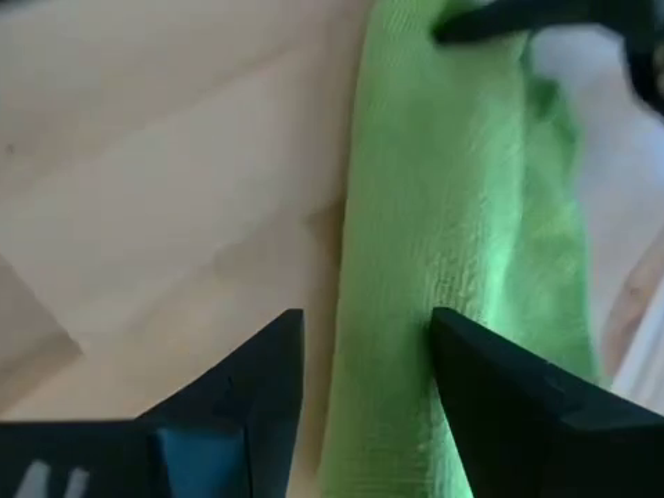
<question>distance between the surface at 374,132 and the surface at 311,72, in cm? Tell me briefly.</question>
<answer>Roughly 4.5cm in a straight line.</answer>
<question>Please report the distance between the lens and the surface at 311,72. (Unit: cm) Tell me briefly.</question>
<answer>Approximately 17.5cm.</answer>
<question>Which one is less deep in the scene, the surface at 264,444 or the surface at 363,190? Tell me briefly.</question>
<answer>The surface at 264,444, it seems.</answer>
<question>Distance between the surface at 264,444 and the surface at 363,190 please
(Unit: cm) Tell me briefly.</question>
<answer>~9.1cm</answer>
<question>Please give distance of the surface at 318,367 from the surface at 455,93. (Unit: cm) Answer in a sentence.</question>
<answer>My estimate is 10.3cm.</answer>
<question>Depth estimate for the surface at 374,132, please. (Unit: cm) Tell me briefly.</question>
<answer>15.0cm or so.</answer>
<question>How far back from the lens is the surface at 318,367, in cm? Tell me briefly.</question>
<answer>Looks like 13.9cm.</answer>
